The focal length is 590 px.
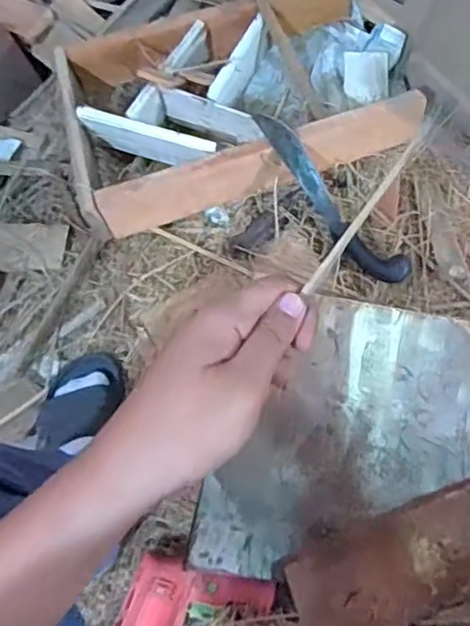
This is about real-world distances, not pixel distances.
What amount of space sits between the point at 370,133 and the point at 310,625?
73.6 centimetres

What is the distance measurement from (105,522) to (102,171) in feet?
3.060

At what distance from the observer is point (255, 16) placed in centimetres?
110.1

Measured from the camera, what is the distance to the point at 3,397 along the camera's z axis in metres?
1.005

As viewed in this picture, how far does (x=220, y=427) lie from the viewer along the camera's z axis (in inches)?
11.98

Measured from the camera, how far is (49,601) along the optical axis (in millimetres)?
323

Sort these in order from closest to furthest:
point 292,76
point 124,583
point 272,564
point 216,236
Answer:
point 272,564 < point 124,583 < point 216,236 < point 292,76

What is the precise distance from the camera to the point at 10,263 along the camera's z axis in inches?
42.73

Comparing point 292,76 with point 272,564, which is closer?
point 272,564

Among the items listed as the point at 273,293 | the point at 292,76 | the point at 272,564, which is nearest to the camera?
the point at 273,293

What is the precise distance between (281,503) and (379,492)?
0.111m

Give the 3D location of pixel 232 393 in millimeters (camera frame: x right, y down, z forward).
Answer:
(2, 36, 305)

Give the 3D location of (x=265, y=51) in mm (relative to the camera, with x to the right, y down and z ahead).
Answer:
(64, -540, 1153)

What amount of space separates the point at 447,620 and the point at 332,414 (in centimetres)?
23.7

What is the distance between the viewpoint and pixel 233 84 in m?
1.044

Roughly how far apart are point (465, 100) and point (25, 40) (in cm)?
89.1

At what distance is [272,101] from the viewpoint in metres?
1.126

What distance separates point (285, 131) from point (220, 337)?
0.701 metres

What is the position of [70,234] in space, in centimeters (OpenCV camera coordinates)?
(-28.1, -14.9, 110.4)

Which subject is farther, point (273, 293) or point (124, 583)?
point (124, 583)

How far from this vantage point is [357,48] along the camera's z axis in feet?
3.566

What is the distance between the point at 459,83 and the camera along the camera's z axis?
989 mm

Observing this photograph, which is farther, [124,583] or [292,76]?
[292,76]
